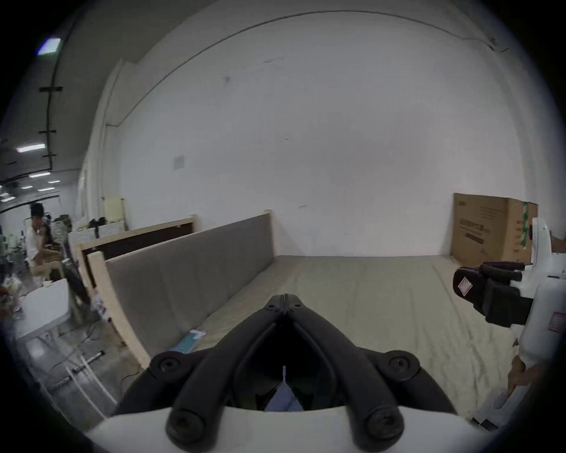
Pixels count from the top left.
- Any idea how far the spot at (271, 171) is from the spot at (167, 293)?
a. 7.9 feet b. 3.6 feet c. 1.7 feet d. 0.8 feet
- b. 3.6 feet
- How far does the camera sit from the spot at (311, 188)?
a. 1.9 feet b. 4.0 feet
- b. 4.0 feet
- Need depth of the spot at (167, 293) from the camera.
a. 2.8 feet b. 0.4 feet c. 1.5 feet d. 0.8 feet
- c. 1.5 feet
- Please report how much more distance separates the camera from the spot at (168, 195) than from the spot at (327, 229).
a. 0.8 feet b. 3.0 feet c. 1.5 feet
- c. 1.5 feet
